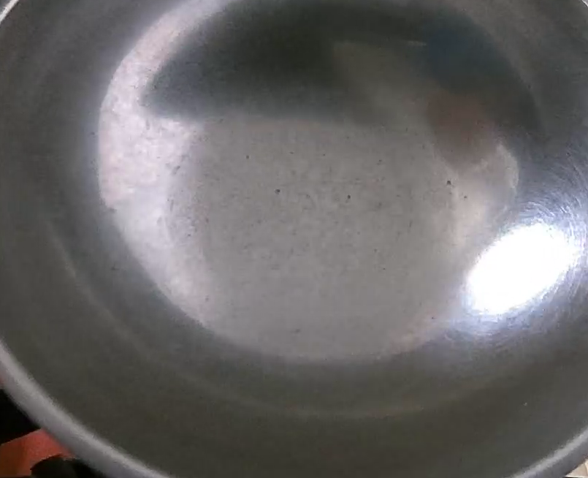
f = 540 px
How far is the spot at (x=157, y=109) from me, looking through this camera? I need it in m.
Looks like 0.095m.
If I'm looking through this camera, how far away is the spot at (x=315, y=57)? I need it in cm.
That's 9.9cm.
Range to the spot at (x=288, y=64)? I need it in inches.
It's 3.9in away.
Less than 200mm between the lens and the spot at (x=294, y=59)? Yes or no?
yes
